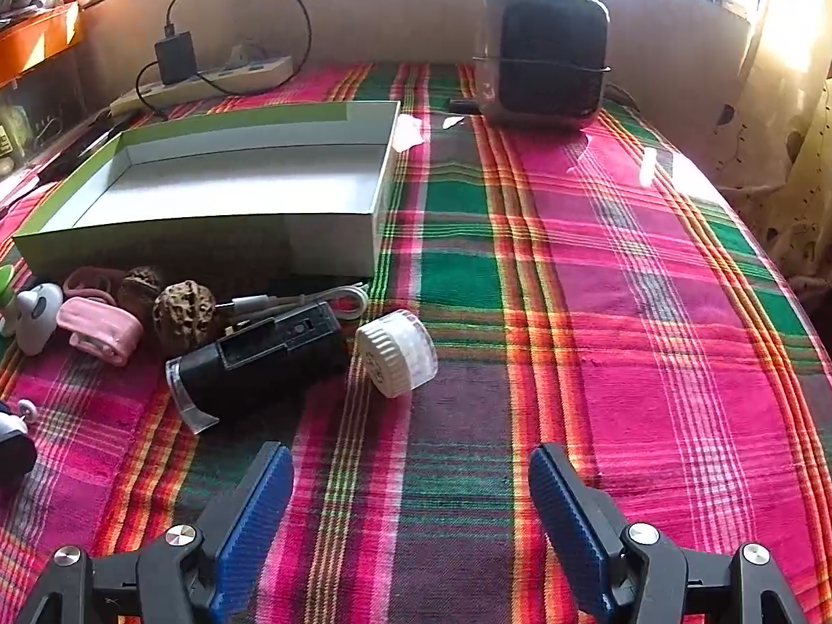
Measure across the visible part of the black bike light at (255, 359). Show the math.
Physical span ~ 2.6 cm
Opposite edges: (242, 330), (272, 398)
Span in pixels = sqrt((272 - 242)**2 + (398 - 330)**2) = 74 px
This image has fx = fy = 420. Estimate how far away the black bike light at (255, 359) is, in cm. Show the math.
Depth = focal length * physical span / span in pixels = 420 * 2.6 / 74 = 14.8 cm
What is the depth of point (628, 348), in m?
0.167
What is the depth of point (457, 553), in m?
0.116
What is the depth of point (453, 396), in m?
0.153
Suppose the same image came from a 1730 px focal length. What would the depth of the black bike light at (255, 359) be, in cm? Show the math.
Depth = focal length * physical span / span in pixels = 1730 * 2.6 / 74 = 60.8 cm
